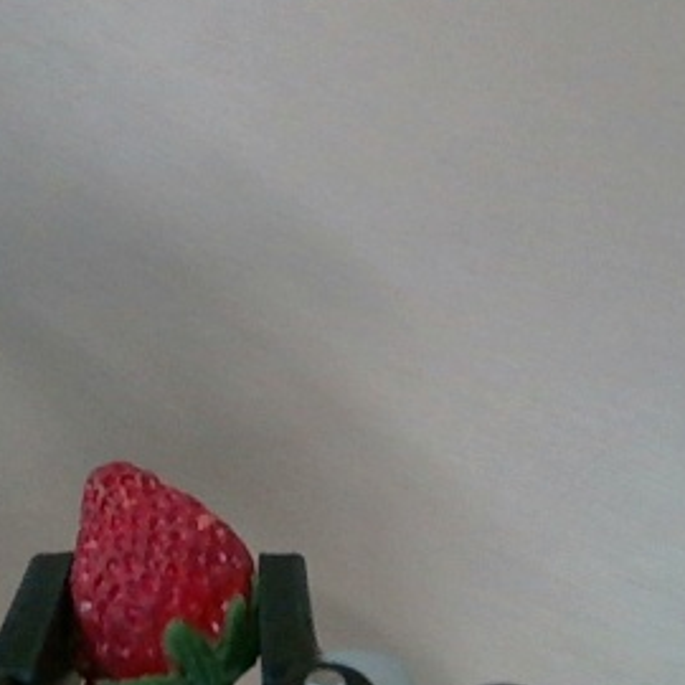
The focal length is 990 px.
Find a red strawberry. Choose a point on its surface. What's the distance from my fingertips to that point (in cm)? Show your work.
Where the fingertips would meet: at (167, 607), depth ≈ 16.4 cm
Red strawberry: at (161, 582), depth ≈ 14.1 cm
Ahead = object depth − fingertip depth = 14.1 − 16.4 = -2.3 cm
Right of the fingertips ≈ 0.1 cm
Down from the fingertips ≈ -1.2 cm
Distance = √(ahead² + right² + down²) = √((-2.3)² + 0.1² + (-1.2)²) = 2.6 cm
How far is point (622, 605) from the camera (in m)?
0.203
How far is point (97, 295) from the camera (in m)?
0.233
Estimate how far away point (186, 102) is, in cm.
23.7
